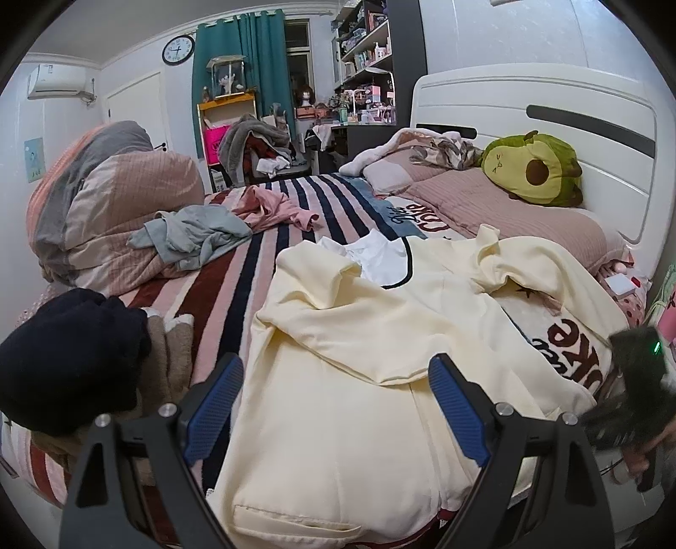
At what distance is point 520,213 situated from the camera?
52.9cm

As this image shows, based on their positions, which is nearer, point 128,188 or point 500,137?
point 128,188

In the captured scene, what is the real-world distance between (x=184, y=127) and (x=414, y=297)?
3147 millimetres

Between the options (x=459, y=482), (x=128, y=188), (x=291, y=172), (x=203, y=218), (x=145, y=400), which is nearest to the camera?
(x=459, y=482)

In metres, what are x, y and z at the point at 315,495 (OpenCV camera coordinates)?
(-0.018, 0.177, 0.166)

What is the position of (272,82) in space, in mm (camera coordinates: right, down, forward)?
(-694, -2181, 2088)

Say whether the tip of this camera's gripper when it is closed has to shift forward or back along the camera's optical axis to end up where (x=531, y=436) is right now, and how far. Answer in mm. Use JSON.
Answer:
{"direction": "back", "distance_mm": 76}

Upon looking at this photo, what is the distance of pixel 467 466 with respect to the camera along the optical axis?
182mm

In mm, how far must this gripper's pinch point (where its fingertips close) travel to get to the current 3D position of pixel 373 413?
145

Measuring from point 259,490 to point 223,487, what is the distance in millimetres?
31

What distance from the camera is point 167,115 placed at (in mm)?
2014

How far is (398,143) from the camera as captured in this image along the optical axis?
1056 mm

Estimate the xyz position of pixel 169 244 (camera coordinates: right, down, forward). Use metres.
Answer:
(-0.371, -0.090, 0.483)

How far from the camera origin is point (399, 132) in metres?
1.03

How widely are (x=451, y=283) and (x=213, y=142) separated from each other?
2702mm

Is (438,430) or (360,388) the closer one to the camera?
(438,430)

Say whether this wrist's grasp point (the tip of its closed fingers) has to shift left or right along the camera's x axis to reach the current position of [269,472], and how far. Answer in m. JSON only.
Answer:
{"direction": "left", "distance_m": 0.059}

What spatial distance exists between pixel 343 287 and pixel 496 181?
0.69 m

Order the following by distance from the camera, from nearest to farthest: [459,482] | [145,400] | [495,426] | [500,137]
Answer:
[495,426], [459,482], [145,400], [500,137]

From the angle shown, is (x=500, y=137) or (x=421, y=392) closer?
(x=421, y=392)

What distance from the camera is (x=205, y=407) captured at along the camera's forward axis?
0.07 metres

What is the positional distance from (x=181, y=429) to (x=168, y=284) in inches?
21.14

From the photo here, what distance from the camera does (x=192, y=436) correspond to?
2.44 inches

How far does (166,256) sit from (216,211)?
22.8 cm

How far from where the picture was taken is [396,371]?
275 millimetres

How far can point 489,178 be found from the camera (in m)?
0.70

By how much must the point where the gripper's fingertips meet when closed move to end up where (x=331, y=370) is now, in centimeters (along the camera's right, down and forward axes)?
(-0.6, 6.4, 15.9)
